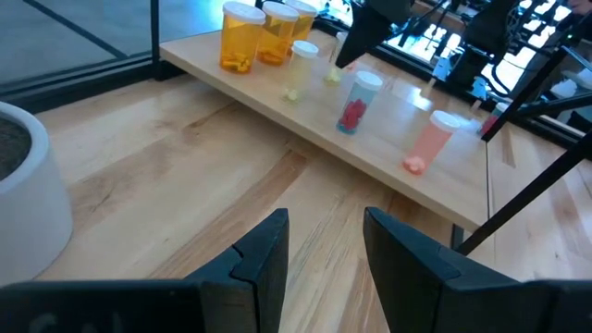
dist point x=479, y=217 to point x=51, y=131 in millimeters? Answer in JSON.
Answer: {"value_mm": 386}
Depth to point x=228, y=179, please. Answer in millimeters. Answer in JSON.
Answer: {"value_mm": 273}
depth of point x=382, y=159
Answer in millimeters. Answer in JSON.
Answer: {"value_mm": 298}
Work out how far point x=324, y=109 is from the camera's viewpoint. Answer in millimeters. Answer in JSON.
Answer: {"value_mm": 337}
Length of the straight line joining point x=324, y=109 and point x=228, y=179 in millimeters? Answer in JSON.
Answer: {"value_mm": 137}
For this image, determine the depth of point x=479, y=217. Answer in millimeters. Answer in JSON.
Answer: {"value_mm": 273}
